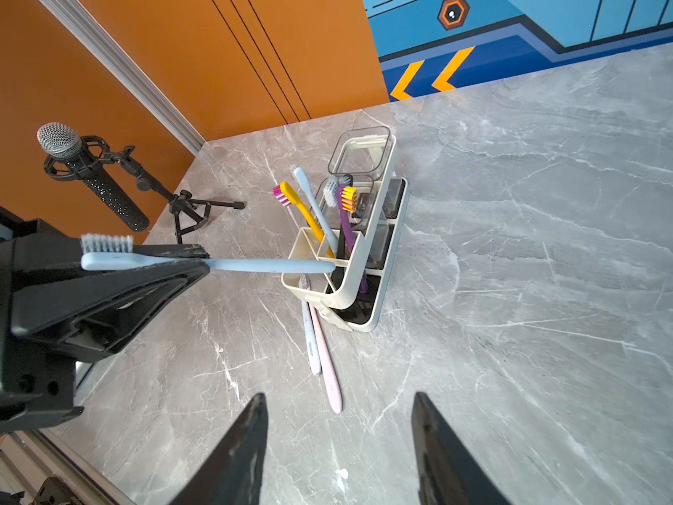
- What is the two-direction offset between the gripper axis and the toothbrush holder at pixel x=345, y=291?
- It's 0.4cm right and 7.6cm down.
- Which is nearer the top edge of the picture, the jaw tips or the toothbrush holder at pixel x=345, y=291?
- The toothbrush holder at pixel x=345, y=291 is closer to the top edge than the jaw tips.
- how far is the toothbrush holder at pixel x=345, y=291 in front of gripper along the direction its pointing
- Roughly 17.4cm ahead of the tips.
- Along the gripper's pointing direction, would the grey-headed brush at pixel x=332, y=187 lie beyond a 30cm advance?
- No.
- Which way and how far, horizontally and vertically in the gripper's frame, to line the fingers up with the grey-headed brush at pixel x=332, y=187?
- Move the gripper 0.8cm left and 2.3cm up.
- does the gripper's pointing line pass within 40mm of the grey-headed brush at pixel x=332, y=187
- Yes.
